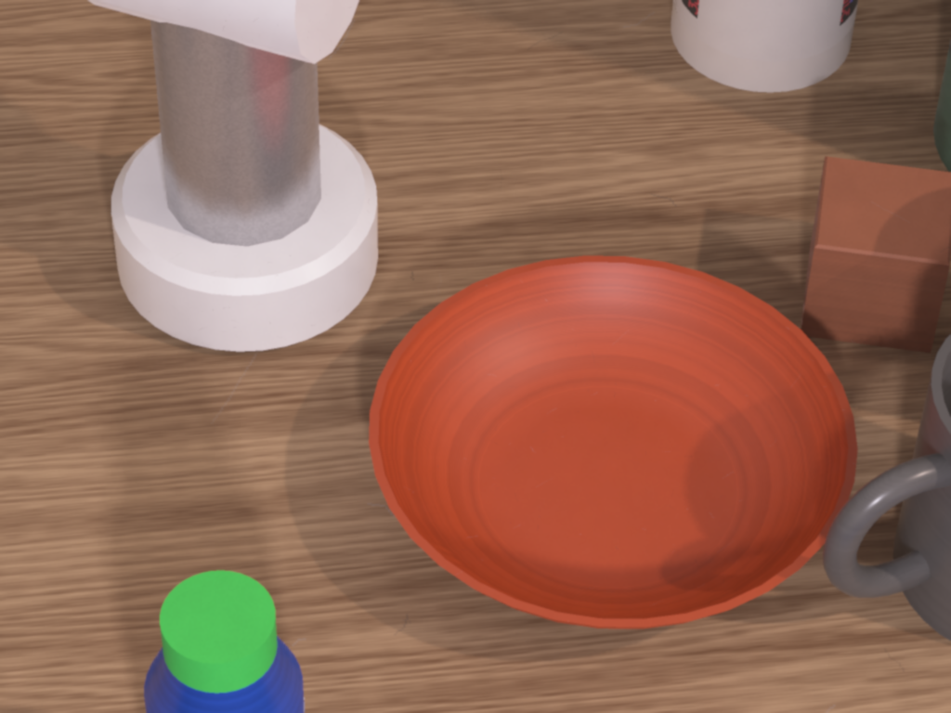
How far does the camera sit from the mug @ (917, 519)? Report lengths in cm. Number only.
80.0
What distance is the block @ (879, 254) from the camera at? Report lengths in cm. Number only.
86.3
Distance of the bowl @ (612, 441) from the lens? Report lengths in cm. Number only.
85.9
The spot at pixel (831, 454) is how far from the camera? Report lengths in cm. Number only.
83.1
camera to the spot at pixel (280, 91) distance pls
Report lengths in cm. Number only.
82.8
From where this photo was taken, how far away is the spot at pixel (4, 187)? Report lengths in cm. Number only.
93.8
